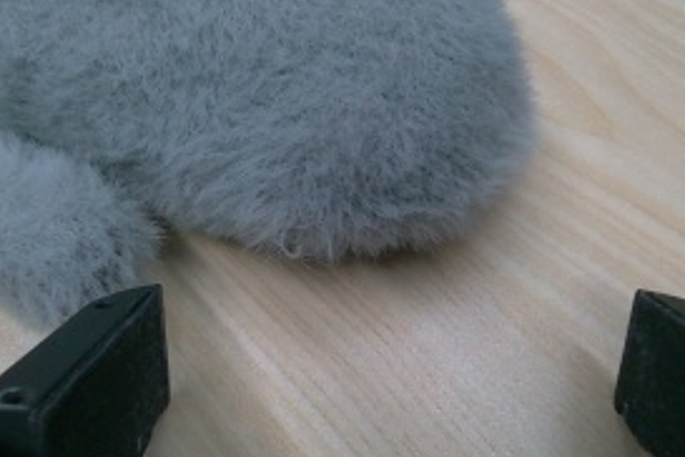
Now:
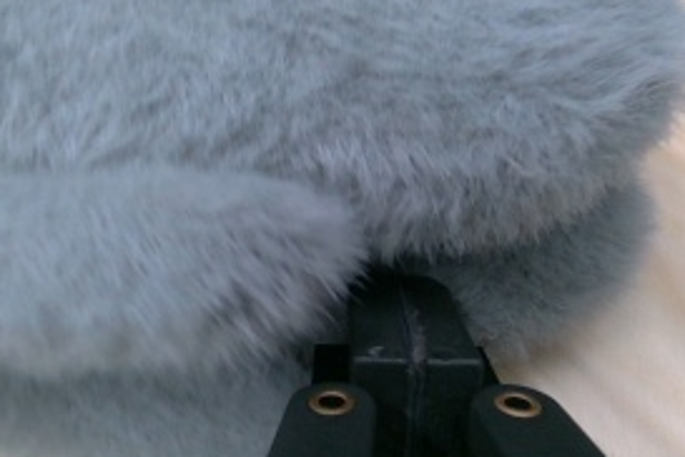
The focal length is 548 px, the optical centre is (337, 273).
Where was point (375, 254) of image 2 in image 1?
moved
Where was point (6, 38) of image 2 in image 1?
out of view
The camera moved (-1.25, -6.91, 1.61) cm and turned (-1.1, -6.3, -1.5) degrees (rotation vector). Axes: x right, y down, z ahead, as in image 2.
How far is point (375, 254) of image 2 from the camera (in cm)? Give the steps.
Match in image 1: it moved, so can't triangulate
Depth ≈ 8.4 cm
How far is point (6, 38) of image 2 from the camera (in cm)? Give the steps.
Match in image 1: out of view, so can't triangulate
Depth ≈ 8.5 cm
